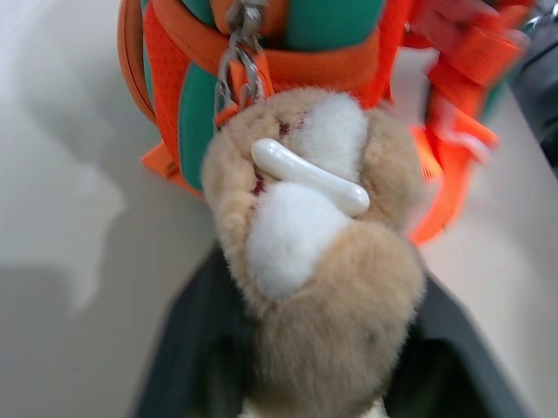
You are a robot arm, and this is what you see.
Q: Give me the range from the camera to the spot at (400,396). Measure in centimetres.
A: 6.3 cm
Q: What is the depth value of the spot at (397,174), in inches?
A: 2.8 in
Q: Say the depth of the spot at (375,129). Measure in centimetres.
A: 7.7 cm
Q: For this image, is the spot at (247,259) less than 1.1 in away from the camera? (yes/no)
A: no
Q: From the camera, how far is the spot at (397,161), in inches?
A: 2.9 in
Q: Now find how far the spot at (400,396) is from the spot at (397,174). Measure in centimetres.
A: 4.3 cm
